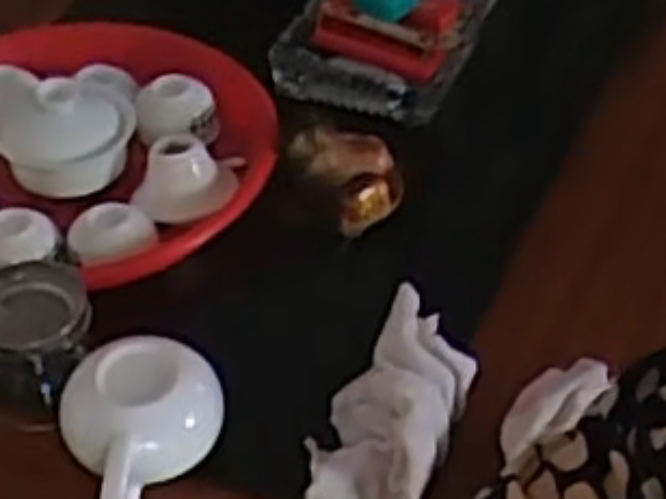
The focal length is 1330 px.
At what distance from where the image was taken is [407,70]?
0.90 m

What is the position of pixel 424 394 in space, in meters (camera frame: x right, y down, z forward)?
(0.044, 0.070, 0.643)

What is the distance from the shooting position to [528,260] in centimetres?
80.0

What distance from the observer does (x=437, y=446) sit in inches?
25.81

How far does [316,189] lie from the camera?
0.82m

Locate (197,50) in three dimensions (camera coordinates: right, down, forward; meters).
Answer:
(-0.090, -0.133, 0.903)

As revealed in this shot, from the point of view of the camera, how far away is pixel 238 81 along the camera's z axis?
34.85 inches

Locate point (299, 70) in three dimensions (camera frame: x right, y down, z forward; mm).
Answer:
(-23, -123, 918)

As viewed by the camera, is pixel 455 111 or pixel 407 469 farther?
pixel 455 111

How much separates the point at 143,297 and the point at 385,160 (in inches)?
6.79

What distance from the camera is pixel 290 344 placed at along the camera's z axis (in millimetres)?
872

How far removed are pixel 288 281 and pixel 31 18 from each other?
0.39m

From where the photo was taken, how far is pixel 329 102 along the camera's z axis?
2.984 ft

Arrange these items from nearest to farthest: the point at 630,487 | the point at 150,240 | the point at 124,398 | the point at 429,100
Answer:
the point at 630,487 < the point at 124,398 < the point at 150,240 < the point at 429,100

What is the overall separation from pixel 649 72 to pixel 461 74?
13.2 cm

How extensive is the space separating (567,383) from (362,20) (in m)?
0.34

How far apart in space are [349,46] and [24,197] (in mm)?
240

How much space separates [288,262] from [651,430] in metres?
0.48

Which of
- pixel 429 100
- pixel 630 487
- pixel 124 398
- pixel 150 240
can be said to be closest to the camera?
pixel 630 487

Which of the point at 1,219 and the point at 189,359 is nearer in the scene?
the point at 189,359

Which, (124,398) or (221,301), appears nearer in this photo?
(124,398)

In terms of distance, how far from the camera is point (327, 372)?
2.957 ft

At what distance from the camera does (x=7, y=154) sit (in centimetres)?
80.7
